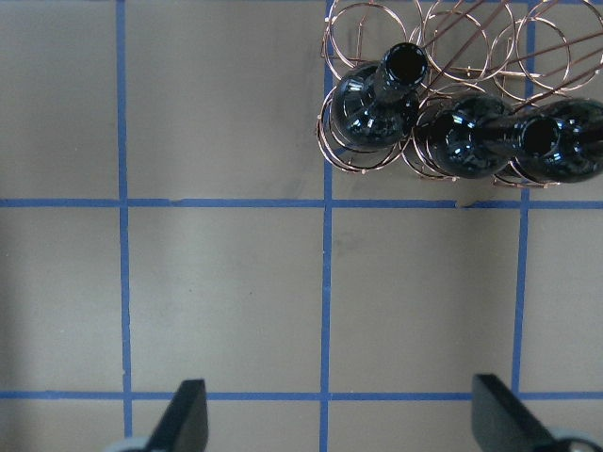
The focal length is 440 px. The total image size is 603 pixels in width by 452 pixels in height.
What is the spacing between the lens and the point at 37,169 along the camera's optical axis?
0.520 metres

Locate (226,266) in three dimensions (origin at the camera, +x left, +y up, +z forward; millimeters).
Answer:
(98, -54, 531)

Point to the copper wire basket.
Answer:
(350, 167)

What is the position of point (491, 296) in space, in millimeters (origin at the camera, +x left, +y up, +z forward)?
(-227, -90, 535)

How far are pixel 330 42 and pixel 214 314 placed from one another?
1.159 ft

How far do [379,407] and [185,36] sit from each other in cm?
50.8

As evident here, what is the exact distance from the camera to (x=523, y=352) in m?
0.542

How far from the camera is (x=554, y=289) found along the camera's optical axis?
53.5cm

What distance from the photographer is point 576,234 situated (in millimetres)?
529

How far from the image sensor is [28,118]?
20.26 inches

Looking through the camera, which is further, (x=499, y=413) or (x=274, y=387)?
(x=274, y=387)

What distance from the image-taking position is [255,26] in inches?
19.93

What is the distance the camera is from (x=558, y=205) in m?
0.526

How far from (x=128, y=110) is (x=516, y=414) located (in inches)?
20.22

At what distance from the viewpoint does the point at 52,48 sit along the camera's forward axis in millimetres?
508

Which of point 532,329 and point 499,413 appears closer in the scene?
point 499,413

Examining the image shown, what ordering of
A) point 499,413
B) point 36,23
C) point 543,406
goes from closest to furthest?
point 499,413, point 36,23, point 543,406

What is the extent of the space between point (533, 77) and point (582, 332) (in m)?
0.319
